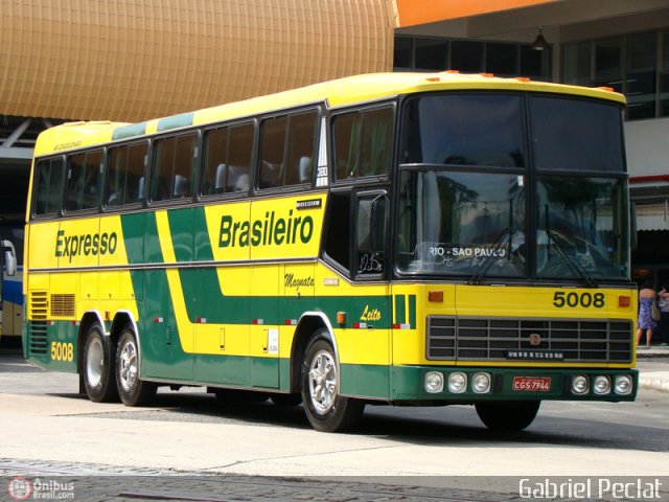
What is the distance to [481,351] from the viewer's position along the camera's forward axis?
14.0 metres

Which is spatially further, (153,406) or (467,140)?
(153,406)

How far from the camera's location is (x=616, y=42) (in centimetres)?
4650

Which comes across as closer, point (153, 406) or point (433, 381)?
point (433, 381)

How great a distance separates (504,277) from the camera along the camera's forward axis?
14.0 meters

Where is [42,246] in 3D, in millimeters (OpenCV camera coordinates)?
(-4253, -68, 21812)

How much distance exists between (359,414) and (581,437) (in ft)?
7.92

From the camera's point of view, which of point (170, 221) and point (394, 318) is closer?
point (394, 318)

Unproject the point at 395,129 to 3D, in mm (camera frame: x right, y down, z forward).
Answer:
(576, -1147, 14109)

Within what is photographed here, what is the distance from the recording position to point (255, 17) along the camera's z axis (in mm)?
46062

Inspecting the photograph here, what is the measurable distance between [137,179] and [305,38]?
92.3 ft

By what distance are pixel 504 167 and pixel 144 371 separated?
6442mm

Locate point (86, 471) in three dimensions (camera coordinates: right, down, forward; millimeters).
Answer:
(-1859, 1647, 11219)

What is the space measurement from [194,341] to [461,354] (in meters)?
4.73

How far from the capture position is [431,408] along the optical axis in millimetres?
20141

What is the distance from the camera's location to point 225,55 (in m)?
45.9

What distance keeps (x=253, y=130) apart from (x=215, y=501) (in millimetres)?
7750

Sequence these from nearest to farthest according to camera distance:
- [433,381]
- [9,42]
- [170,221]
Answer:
[433,381]
[170,221]
[9,42]

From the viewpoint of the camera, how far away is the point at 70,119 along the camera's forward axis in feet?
148

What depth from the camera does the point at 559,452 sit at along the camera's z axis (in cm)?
1320

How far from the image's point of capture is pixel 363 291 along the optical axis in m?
14.4

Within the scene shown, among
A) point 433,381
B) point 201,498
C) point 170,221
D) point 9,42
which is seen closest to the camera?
point 201,498

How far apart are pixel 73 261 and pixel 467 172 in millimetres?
8414
